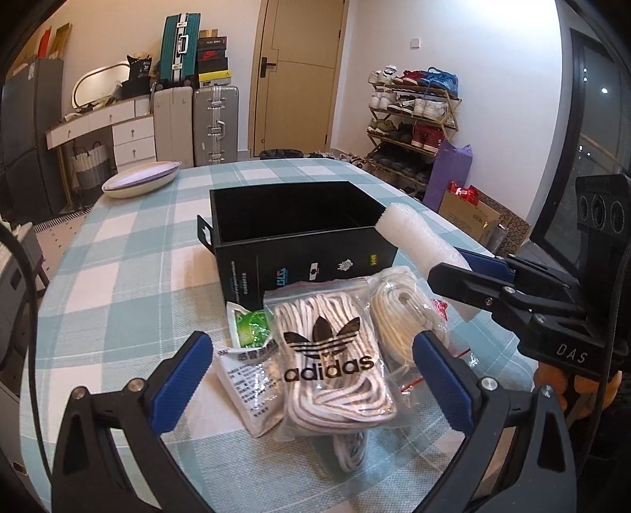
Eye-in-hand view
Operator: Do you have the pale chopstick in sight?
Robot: Nope
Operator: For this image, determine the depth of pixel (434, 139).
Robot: 123.6 cm
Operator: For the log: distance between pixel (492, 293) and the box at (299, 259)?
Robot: 14.4 cm
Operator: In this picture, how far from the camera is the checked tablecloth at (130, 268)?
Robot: 23.0 cm
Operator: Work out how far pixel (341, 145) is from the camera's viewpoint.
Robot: 246.7 cm
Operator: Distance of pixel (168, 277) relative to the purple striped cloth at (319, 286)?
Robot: No purple striped cloth in view, so I can't say.
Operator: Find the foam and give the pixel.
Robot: (419, 245)
